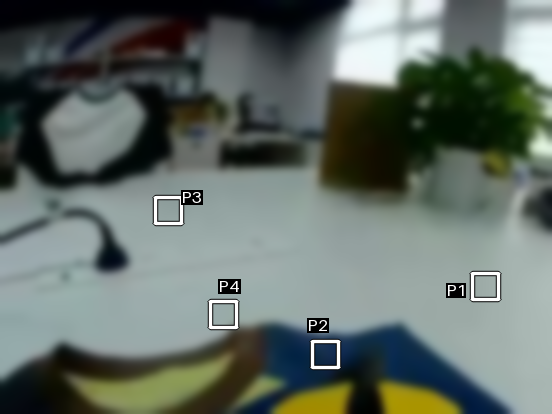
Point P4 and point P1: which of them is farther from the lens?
point P1
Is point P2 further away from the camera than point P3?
no
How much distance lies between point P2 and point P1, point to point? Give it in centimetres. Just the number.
20.5
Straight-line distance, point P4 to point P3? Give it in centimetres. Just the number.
31.9
